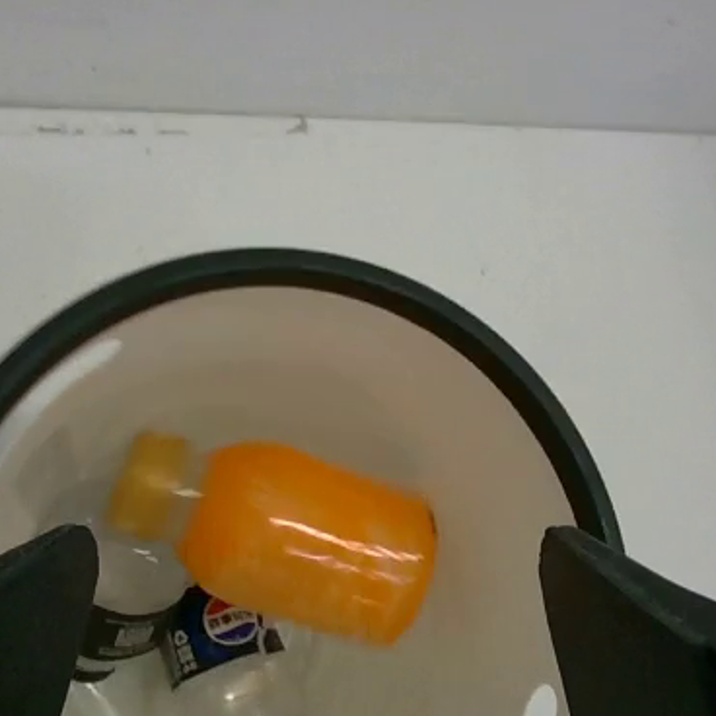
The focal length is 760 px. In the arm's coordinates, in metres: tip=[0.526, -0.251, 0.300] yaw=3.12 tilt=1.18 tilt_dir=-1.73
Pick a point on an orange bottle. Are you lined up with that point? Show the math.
Orange bottle: pixel (283, 534)
Spot straight below the gripper: (213, 599)
Offset right in the picture ≈ 0.020 m
Offset up in the picture ≈ 0.020 m
Picture right, in the arm's axes = (cos(yaw), sin(yaw)) = (cos(3.12), sin(3.12)) = (-1.000, 0.022)
Picture up, in the arm's axes = (-sin(yaw), cos(yaw)) = (-0.022, -1.000)
Move = offset right × picture right + offset up × picture up = 0.020 × (-1.000, 0.022) + 0.020 × (-0.022, -1.000) = (-0.020, -0.020) m
Goal = tip + move = (0.526, -0.251) + (-0.020, -0.020) = (0.506, -0.271) m
Distance to move = √((-0.020)² + (-0.020)²) = 0.028 m
Lined up (within 0.02 m)? 0.028 ≥ 0.02, so no
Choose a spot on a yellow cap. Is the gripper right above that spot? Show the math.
Yellow cap: pixel (152, 477)
Spot straight below the gripper: (213, 599)
Offset right in the picture ≈ -0.025 m
Offset up in the picture ≈ 0.039 m
Picture right, in the arm's axes = (cos(yaw), sin(yaw)) = (cos(3.12), sin(3.12)) = (-1.000, 0.022)
Picture up, in the arm's axes = (-sin(yaw), cos(yaw)) = (-0.022, -1.000)
Move = offset right × picture right + offset up × picture up = -0.025 × (-1.000, 0.022) + 0.039 × (-0.022, -1.000) = (0.024, -0.040) m
Goal = tip + move = (0.526, -0.251) + (0.024, -0.040) = (0.550, -0.291) m
Distance to move = √(0.024² + (-0.040)²) = 0.047 m
Lined up (within 0.02 m)? 0.047 ≥ 0.02, so no
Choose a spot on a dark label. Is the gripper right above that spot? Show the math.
Dark label: pixel (209, 633)
Spot straight below the gripper: (213, 599)
Offset right in the picture ≈ 0.011 m
Offset up in the picture ≈ -0.008 m
Picture right, in the arm's axes = (cos(yaw), sin(yaw)) = (cos(3.12), sin(3.12)) = (-1.000, 0.022)
Picture up, in the arm's axes = (-sin(yaw), cos(yaw)) = (-0.022, -1.000)
Move = offset right × picture right + offset up × picture up = 0.011 × (-1.000, 0.022) + (-0.008) × (-0.022, -1.000) = (-0.011, 0.008) m
Goal = tip + move = (0.526, -0.251) + (-0.011, 0.008) = (0.515, -0.243) m
Distance to move = √((-0.011)² + 0.008²) = 0.014 m
Lined up (within 0.02 m)? 0.014 < 0.02, so yes
